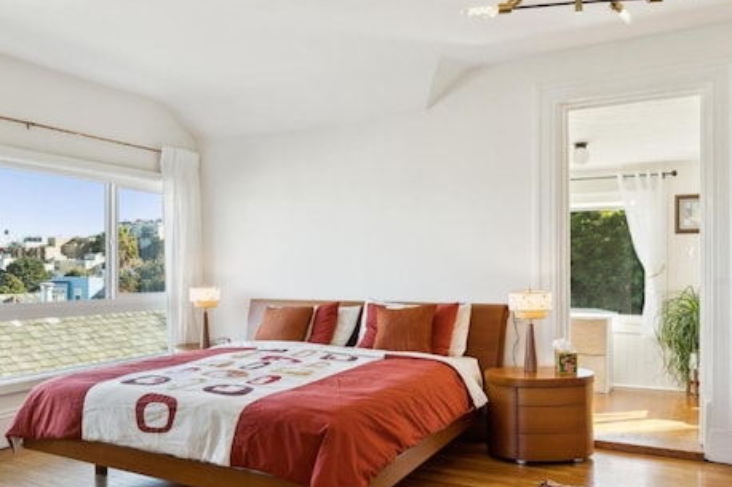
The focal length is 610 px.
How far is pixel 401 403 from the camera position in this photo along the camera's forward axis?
316 cm

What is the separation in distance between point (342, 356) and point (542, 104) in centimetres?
234

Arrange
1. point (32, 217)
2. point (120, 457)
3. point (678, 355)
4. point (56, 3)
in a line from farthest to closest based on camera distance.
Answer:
point (678, 355) → point (32, 217) → point (56, 3) → point (120, 457)

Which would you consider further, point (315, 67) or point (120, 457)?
point (315, 67)

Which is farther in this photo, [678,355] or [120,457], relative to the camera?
[678,355]

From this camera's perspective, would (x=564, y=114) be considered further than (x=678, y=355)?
No

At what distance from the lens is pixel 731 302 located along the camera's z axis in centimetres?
405

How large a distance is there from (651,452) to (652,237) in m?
2.90

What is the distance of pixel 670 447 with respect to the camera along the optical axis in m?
4.13

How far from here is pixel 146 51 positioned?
14.3 ft

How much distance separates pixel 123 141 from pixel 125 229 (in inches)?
30.4

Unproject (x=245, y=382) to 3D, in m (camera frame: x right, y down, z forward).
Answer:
(-0.67, 0.77, 3.29)

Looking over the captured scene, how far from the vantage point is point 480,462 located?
397 centimetres

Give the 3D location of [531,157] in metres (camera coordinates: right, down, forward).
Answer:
(1.21, -0.63, 4.66)

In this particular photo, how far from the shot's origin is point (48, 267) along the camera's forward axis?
181 inches

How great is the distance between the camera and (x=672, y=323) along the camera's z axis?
5829 mm

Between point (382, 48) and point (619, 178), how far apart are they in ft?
11.5

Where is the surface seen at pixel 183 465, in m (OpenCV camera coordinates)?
(-0.88, 1.07, 2.84)

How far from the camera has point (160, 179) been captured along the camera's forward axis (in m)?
5.58

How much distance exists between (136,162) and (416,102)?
8.19 ft

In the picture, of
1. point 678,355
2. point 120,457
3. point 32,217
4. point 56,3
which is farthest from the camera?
point 678,355

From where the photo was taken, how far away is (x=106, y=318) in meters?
5.08

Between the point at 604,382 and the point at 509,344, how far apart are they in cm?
200
